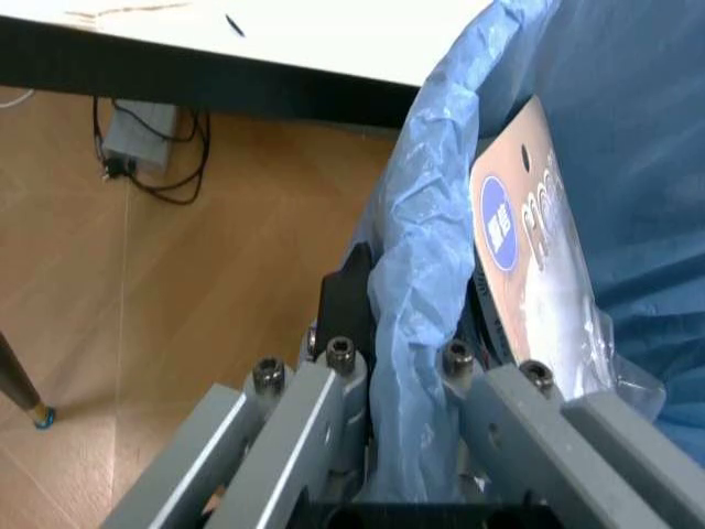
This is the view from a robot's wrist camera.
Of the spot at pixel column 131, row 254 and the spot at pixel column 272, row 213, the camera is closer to the spot at pixel column 131, row 254.
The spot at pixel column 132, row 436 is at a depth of 684 mm.
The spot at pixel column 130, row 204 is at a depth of 812 mm.
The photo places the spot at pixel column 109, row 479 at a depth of 653 mm.
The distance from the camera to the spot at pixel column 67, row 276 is 728 mm.
